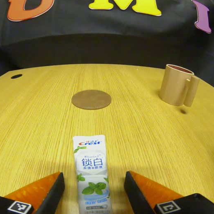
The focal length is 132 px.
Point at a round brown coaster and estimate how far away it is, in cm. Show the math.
Location: (91, 99)
Opposite edges: (71, 99), (111, 99)
Apparent span = 111 - 71 = 40 px
Physical span ≈ 8.9 cm
Depth = focal length · physical span / apparent span = 132 · 8.9 / 40 = 29.4 cm
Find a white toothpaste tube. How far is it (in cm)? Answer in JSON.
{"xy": [93, 181], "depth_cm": 13.5}
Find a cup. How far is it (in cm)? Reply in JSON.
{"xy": [175, 90], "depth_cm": 25.2}
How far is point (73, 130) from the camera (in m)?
0.210
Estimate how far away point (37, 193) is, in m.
0.093
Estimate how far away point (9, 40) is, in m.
0.394
